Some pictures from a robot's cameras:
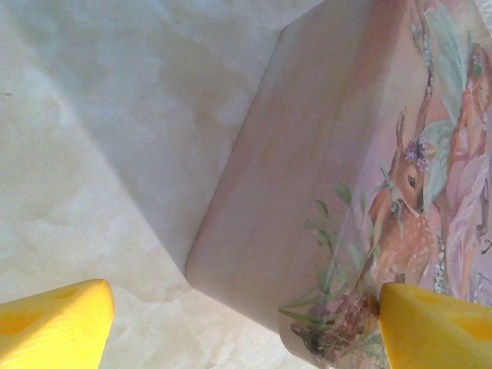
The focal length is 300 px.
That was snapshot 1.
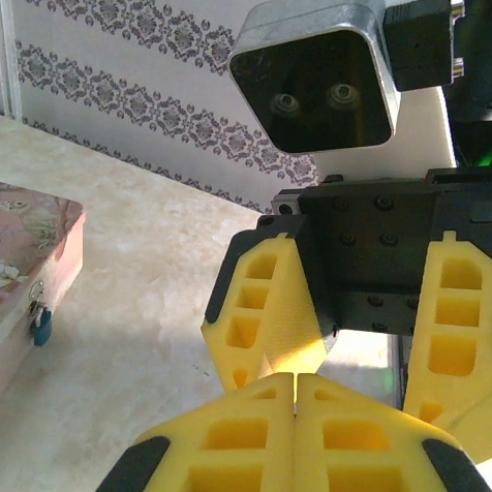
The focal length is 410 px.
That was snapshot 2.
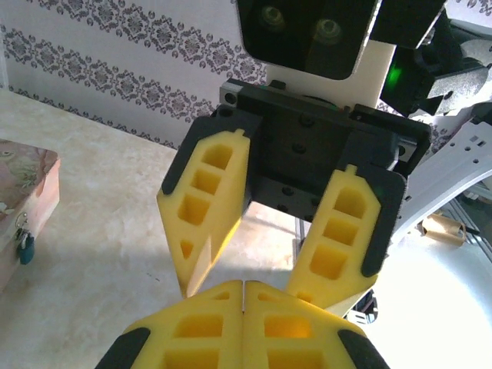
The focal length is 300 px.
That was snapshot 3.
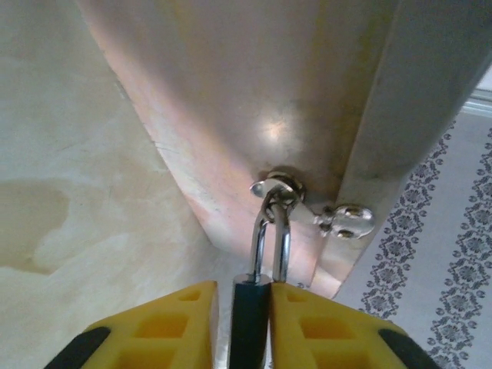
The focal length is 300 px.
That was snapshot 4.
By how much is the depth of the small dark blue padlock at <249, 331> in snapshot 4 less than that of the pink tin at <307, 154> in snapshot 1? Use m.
0.026
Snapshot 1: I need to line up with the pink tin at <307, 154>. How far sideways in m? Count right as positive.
+0.024
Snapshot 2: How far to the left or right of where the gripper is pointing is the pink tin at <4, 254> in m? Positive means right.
-0.259
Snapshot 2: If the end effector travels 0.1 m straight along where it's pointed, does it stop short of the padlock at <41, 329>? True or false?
True.
